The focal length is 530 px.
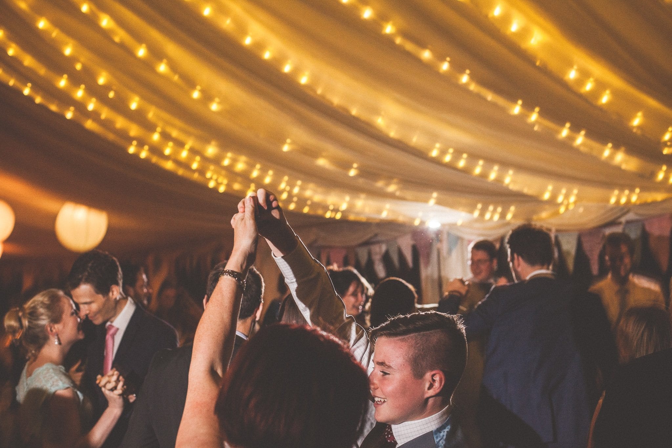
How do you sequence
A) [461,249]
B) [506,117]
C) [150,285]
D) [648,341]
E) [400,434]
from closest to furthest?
[400,434] → [648,341] → [506,117] → [461,249] → [150,285]

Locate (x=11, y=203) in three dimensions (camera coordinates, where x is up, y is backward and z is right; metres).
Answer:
(0.21, -5.37, -3.27)

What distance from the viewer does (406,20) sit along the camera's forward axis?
242 cm

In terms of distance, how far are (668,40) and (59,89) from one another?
3.36 metres

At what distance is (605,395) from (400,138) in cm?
255

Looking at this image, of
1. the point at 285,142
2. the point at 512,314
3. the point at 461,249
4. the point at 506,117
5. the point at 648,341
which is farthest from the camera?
the point at 461,249

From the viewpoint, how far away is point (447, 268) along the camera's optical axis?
595cm

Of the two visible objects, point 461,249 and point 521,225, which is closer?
point 521,225

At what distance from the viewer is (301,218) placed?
6.34 meters

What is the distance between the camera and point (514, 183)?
416 cm

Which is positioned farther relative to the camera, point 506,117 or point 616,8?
point 506,117

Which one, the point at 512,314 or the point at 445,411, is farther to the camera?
the point at 512,314

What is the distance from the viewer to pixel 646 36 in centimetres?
229

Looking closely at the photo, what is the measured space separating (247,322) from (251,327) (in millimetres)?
46

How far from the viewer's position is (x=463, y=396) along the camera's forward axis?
246 centimetres

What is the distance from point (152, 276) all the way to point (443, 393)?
7746 mm

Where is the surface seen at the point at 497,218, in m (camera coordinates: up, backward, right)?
(0.05, -4.99, 1.51)

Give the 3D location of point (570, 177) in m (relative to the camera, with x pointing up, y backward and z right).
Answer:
(0.33, -3.81, 1.68)

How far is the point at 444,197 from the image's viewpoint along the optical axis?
4.66 m

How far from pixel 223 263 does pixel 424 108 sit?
1.72 metres

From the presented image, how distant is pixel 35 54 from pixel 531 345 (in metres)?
3.18

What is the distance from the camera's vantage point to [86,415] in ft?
7.43

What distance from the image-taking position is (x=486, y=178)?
4008 mm
